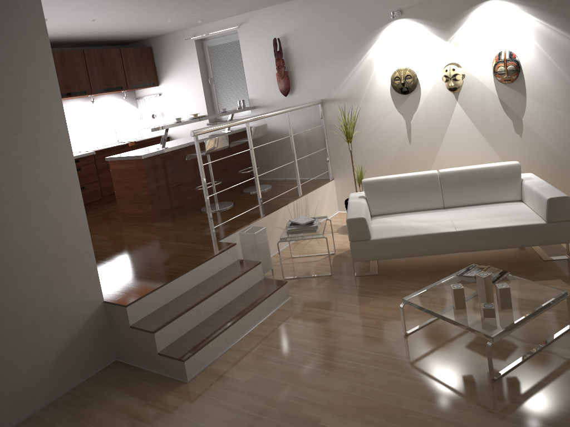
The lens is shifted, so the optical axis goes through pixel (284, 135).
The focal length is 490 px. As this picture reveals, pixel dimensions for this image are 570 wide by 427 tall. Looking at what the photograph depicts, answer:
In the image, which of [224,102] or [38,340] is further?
[224,102]

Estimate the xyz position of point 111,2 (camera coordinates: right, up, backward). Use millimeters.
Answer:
(-1652, 1270, -4644)

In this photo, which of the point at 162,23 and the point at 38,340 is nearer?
the point at 38,340

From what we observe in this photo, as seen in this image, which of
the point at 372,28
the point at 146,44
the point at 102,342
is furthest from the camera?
the point at 146,44

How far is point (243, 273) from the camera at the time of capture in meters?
4.03

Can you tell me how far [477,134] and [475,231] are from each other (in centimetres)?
159

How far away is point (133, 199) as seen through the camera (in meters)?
5.68

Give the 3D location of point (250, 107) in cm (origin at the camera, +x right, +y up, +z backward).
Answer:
(-48, 40, -680)

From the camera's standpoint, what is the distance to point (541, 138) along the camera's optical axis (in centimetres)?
491

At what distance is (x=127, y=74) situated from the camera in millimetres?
7391

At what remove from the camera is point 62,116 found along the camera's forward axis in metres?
3.35

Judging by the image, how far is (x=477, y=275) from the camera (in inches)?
120

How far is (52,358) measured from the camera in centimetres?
319

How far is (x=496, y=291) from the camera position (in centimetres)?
299

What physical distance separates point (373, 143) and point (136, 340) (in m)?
3.58

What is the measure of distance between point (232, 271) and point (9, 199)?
183 cm

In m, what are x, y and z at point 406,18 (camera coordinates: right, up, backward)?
(1.36, 1.31, -5.45)

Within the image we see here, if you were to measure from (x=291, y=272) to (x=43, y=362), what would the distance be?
2.22 metres

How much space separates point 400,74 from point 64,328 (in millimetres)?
4122

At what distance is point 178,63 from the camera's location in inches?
298

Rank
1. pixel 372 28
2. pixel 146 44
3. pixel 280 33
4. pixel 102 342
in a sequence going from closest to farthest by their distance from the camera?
pixel 102 342 → pixel 372 28 → pixel 280 33 → pixel 146 44

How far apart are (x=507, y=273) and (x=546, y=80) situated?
233cm

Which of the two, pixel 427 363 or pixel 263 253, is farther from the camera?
pixel 263 253
